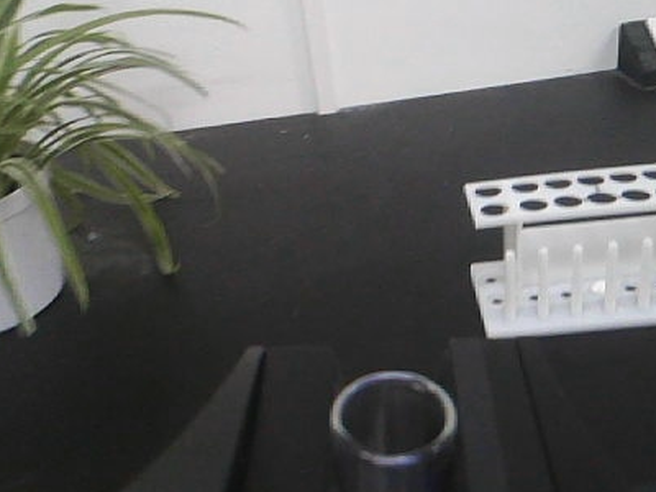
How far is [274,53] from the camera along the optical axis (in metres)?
1.089

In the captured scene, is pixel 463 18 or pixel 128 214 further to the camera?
pixel 463 18

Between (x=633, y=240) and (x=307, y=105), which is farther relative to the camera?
(x=307, y=105)

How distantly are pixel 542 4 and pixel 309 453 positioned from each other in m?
1.102

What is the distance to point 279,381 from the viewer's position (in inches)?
4.42

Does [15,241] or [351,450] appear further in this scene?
[15,241]

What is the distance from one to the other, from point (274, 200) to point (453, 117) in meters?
0.299

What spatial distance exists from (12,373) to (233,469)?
0.663m

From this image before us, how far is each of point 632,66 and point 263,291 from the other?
66.3cm

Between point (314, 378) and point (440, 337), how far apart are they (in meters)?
0.562

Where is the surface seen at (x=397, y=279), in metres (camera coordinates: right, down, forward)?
(0.065, 0.031, 0.747)

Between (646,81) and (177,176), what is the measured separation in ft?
2.100

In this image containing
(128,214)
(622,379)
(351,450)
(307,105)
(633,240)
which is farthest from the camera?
(307,105)

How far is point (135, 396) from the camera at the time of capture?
654mm

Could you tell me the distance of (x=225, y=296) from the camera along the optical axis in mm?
761

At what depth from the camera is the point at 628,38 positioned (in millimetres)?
1102

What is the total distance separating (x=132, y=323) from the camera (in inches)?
29.10

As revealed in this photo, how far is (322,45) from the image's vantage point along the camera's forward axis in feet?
3.561

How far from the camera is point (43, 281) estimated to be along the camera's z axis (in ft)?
2.522

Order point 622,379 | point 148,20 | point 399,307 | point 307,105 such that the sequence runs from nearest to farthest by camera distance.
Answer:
point 622,379 → point 399,307 → point 148,20 → point 307,105

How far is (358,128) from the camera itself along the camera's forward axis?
106.8 centimetres

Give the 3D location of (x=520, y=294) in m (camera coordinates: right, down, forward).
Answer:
(0.161, 0.041, 0.668)

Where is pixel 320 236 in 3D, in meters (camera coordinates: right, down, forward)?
(-0.007, -0.009, 0.832)
